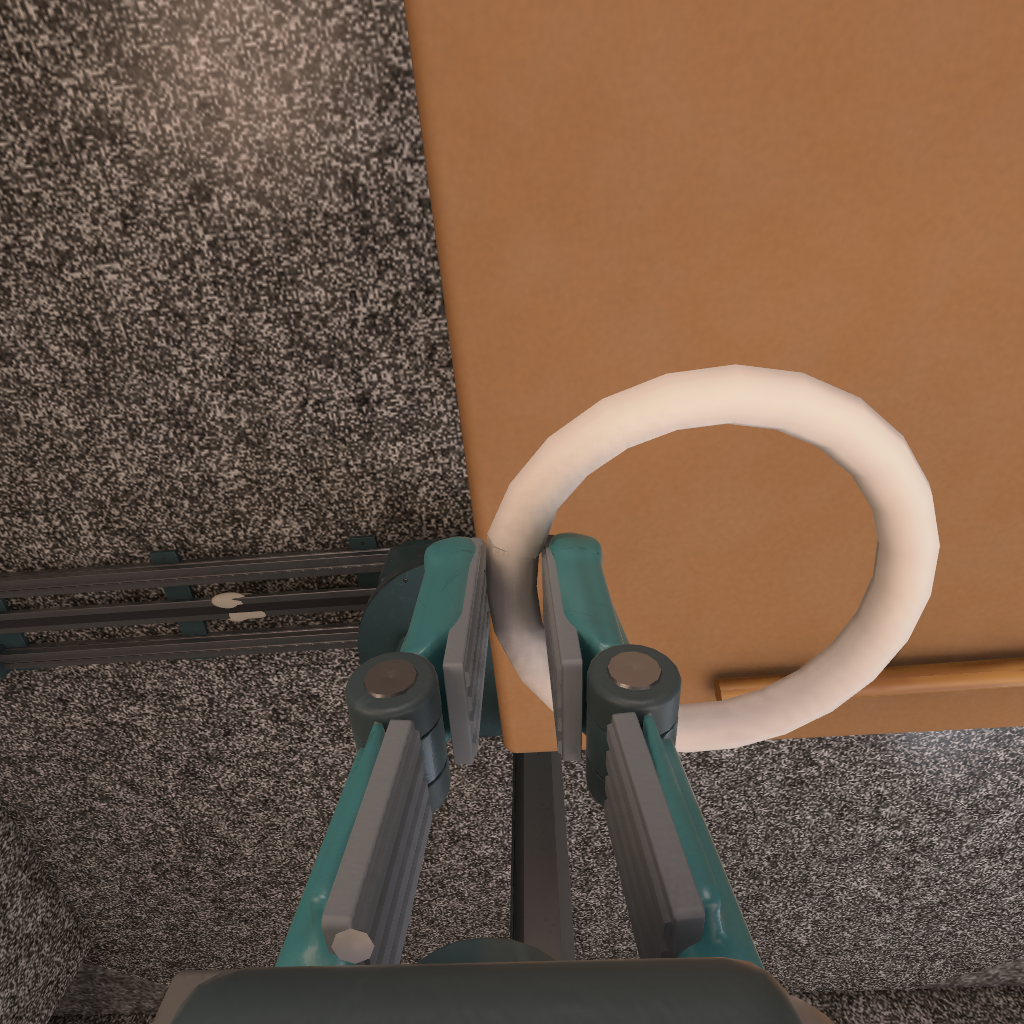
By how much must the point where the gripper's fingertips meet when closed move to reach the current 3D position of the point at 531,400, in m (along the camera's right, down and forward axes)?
(0.012, -0.095, 0.267)

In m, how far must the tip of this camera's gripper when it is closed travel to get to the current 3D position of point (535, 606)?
0.01

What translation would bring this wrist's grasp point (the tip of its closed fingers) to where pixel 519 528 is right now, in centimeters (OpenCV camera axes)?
(0.1, -1.9, -0.3)

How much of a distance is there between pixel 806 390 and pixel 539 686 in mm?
89

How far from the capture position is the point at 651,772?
0.08 metres

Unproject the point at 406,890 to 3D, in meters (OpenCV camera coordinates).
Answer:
(-0.015, 0.054, 0.089)

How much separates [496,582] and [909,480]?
0.09 metres

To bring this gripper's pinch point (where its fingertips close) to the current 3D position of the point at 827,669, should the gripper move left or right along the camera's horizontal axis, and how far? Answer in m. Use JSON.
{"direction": "right", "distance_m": 0.076}

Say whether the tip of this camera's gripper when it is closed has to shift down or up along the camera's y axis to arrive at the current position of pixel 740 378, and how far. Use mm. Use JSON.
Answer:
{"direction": "up", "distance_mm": 48}

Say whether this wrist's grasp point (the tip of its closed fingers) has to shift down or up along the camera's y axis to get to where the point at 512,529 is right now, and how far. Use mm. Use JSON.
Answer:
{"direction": "up", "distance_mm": 19}

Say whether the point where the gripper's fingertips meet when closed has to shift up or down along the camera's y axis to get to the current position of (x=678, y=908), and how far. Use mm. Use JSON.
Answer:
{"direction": "down", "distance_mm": 20}

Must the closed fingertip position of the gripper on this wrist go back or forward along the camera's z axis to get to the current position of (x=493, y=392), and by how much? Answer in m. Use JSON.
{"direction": "forward", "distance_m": 0.265}

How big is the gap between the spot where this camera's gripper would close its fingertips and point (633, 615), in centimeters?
35.9

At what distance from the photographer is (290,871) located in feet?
6.15

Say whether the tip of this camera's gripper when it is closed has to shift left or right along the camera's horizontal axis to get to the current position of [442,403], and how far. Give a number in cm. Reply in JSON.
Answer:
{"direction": "left", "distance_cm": 13.6}

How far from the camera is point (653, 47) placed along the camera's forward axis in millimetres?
317

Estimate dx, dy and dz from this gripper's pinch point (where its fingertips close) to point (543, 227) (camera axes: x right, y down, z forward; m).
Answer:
(0.017, -0.186, 0.221)

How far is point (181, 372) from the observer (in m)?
1.19

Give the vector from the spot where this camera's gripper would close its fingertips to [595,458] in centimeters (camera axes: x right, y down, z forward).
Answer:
(1.6, -3.3, -1.1)

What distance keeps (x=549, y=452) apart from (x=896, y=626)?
0.294ft
